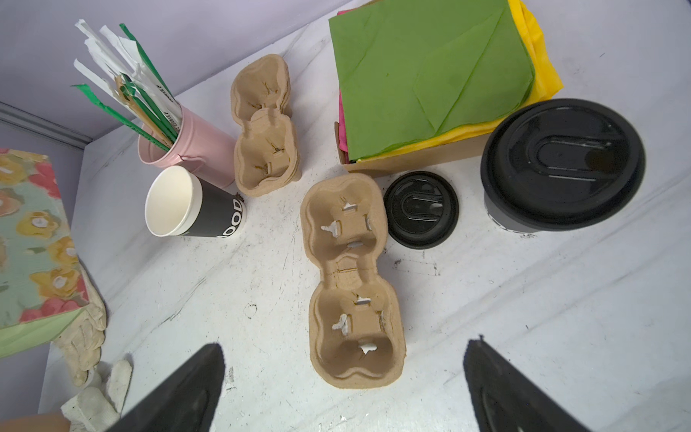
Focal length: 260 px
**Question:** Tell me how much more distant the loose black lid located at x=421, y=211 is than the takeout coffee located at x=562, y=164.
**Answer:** Something like 130 mm.

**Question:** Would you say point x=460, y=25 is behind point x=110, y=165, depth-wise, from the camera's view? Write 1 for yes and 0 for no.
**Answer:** 0

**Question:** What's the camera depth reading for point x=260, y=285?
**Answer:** It's 381 mm away.

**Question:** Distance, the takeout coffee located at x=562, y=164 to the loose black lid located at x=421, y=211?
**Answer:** My estimate is 143 mm.

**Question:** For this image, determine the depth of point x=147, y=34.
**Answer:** Roughly 462 mm from the viewpoint.

